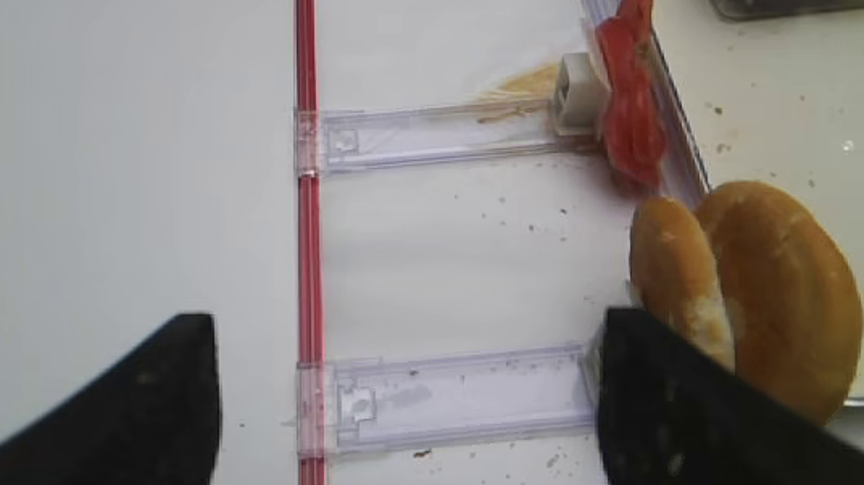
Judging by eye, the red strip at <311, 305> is 14 in from the camera.
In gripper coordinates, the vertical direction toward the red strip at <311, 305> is down.
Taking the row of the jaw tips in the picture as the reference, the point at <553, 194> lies above it.
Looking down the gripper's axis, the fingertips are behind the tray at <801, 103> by 11 in.
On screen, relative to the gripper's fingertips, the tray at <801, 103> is higher.
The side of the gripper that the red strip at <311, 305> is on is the left.
